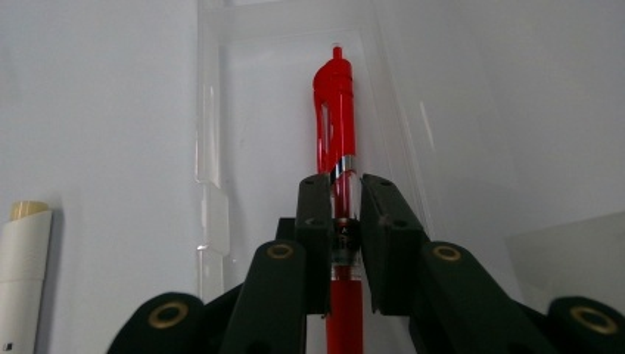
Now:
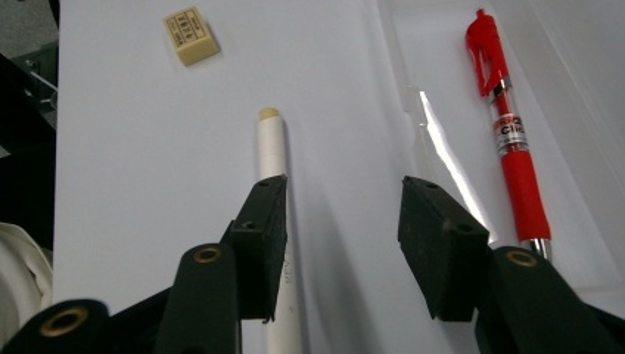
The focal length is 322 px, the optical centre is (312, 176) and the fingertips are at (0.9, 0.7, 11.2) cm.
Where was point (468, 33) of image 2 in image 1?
[315, 80]
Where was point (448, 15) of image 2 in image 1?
[304, 45]
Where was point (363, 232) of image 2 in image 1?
out of view
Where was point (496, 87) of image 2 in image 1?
[332, 171]
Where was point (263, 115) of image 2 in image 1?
[15, 213]
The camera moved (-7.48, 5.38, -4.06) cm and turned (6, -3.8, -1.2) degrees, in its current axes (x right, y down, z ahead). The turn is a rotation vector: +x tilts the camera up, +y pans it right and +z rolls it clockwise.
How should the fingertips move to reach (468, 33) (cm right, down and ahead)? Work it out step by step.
In image 1: (315, 80)
Lens distortion: small
With the camera's turn undone = (315, 80) rotated by (-6, 3.8, 1.2) degrees = (338, 116)
Disparity in x = 338 - 468 = -130 px
Pixels from centre = 338 - 312 = 26 px
Depth = (focal length * move right - pixels from centre * move ahead) / disparity = (322 * (-7.48) - 26 * (-4.06)) / (-130) = (-2408.56 - (-105.56)) / (-130) = -2303 / (-130) = 17.7 cm
Right of the camera ~ 8.7 cm
Down from the camera ~ -8.0 cm
From the fingertips = (right, down, depth) - fingertips = (8.7, -8.0, 17.7) - (0.9, 0.7, 11.2) = (7.8, -8.7, 6.5) cm
Would closing now pinch that exact spot? no
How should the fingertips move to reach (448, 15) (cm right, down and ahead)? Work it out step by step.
In image 1: (304, 45)
Lens distortion: small
With the camera's turn undone = (304, 45) rotated by (-6, 3.8, 1.2) degrees = (328, 83)
Disparity in x = 328 - 448 = -120 px
Pixels from centre = 328 - 312 = 16 px
Depth = (focal length * move right - pixels from centre * move ahead) / disparity = (322 * (-7.48) - 16 * (-4.06)) / (-120) = (-2408.56 - (-64.96)) / (-120) = -2343.6 / (-120) = 19.5 cm
Right of the camera ~ 8.4 cm
Down from the camera ~ -9.9 cm
From the fingertips = (right, down, depth) - fingertips = (8.4, -9.9, 19.5) - (0.9, 0.7, 11.2) = (7.5, -10.6, 8.3) cm
Would closing now pinch that exact spot? no
